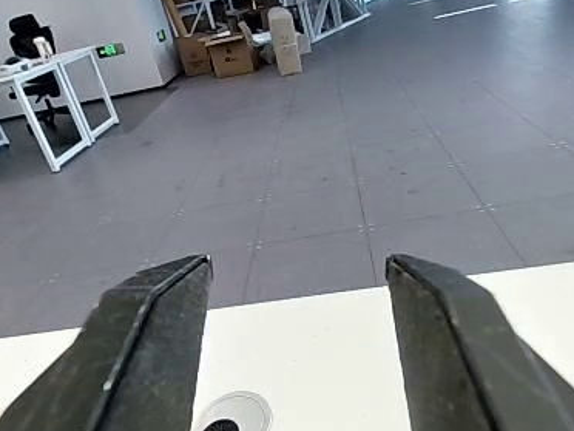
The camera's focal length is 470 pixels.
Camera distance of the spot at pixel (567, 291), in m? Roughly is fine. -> About 0.38 m.
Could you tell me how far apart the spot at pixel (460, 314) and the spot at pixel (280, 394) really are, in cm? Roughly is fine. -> About 31 cm.
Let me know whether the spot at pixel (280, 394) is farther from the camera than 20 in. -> No.
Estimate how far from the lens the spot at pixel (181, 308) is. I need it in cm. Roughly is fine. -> About 8 cm.
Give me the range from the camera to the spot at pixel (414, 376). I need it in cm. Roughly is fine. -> About 8 cm.
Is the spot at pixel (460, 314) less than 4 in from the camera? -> Yes.
